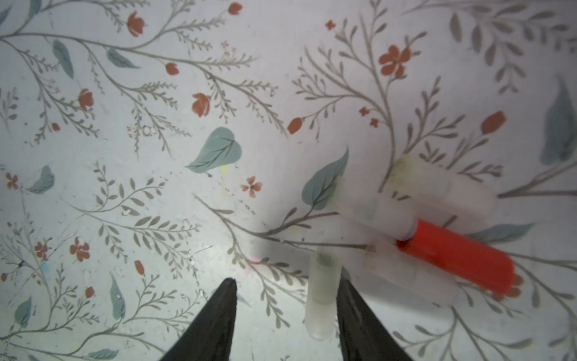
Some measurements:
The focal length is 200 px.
> Which side of the image centre is crowded by the red cap located at (x=467, y=258), right or left?
[A] right [B] left
A
> Keeping the red cap located at (x=467, y=258) visible while masking the pale translucent pen cap located at (x=323, y=258), from which side of the image should a card slide in: left or right?
[A] left [B] right
A
